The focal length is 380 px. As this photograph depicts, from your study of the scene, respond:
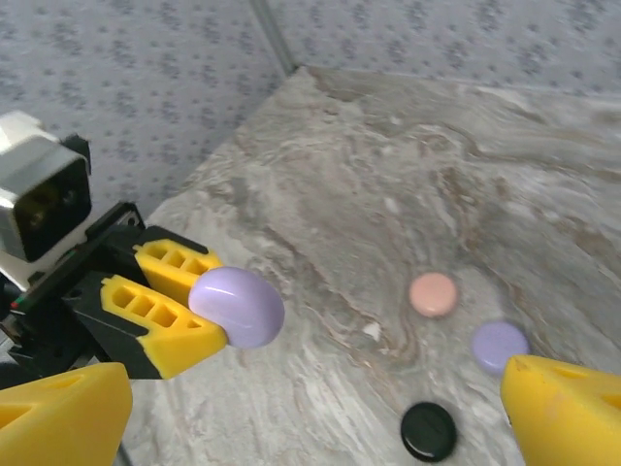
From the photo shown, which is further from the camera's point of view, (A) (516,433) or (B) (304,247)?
(B) (304,247)

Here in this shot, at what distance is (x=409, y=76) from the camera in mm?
682

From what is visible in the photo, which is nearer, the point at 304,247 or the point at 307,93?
the point at 304,247

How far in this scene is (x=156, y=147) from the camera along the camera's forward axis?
777 millimetres

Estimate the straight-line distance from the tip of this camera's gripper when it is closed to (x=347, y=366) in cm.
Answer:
33.7

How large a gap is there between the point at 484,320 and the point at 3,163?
39.5 cm

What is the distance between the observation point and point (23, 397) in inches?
2.86

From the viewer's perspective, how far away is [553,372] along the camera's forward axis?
7.9 cm

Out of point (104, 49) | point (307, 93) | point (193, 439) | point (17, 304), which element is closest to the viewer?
point (17, 304)

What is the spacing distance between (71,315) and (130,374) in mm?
43

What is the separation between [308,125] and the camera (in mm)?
711

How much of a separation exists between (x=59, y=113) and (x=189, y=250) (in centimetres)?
60.1

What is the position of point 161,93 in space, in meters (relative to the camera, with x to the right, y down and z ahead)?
(-0.298, -0.277, 0.747)

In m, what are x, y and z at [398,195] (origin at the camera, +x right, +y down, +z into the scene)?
(0.119, -0.052, 0.523)

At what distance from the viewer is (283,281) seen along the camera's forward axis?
515 mm

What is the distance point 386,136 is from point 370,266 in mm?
241

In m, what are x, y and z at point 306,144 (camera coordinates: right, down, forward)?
(-0.010, -0.160, 0.680)

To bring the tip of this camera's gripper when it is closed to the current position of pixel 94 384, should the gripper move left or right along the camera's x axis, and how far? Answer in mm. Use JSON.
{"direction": "left", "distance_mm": 47}

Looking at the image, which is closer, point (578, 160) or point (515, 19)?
point (578, 160)

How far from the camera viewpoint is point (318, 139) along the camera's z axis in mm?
672

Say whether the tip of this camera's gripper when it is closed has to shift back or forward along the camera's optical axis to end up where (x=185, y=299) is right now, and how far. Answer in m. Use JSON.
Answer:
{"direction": "forward", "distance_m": 0.112}

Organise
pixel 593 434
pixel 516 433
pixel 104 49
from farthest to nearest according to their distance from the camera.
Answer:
pixel 104 49, pixel 516 433, pixel 593 434

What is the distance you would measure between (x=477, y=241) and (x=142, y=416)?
467mm

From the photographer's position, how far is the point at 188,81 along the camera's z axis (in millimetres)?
774

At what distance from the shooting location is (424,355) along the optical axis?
15.13 inches

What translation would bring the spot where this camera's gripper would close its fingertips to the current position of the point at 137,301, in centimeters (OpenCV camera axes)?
(-8.7, -0.2, 9.2)

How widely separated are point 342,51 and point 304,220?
1.352 ft
